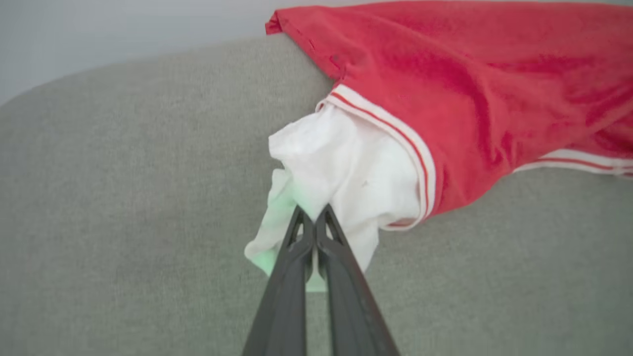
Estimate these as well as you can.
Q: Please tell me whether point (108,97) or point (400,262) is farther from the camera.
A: Point (108,97)
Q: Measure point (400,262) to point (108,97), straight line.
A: 30.5 cm
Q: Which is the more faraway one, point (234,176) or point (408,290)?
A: Point (234,176)
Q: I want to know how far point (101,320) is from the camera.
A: 16.4 cm
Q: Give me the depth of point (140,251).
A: 17.8 cm
